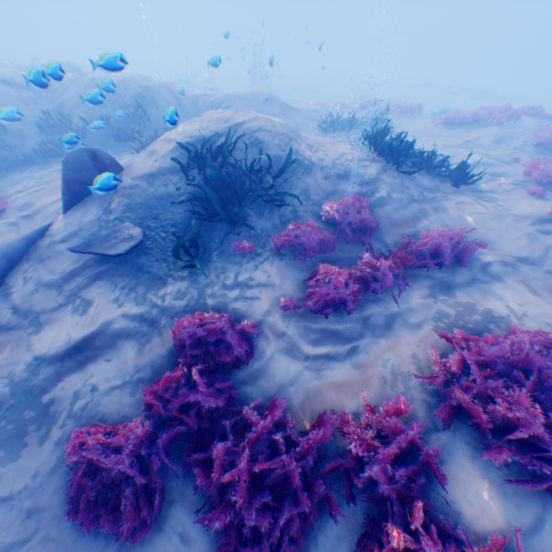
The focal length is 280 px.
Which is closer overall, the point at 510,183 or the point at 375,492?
the point at 375,492

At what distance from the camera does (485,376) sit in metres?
3.87

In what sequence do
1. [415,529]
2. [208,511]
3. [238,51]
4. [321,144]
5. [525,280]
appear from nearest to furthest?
[415,529] → [208,511] → [525,280] → [321,144] → [238,51]

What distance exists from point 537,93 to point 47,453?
64.7 meters

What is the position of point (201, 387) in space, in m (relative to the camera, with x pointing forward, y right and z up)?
(3.87, -1.05, -1.57)

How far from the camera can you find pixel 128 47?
223 feet

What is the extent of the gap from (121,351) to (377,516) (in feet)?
14.5

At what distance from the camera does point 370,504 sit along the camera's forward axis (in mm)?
3486

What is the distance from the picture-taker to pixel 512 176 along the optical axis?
387 inches

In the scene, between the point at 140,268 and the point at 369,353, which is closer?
the point at 369,353

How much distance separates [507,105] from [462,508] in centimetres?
2011

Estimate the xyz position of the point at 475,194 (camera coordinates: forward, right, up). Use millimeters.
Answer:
(8336, 6031, 2462)

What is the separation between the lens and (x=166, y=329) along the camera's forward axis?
15.9ft

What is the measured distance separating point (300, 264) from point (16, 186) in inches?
408

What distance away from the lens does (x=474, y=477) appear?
11.3 feet

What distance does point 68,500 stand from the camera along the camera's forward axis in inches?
150

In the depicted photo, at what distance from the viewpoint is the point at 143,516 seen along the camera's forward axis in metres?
3.63

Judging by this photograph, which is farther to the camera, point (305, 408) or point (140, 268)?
point (140, 268)

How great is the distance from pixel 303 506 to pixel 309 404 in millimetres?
1201

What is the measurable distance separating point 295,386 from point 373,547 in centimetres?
198

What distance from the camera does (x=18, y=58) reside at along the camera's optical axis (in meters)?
41.8

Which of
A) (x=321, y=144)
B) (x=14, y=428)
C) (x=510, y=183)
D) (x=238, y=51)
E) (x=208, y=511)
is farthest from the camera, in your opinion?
(x=238, y=51)

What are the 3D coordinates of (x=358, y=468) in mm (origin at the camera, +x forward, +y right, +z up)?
(3703, 1105, -2586)
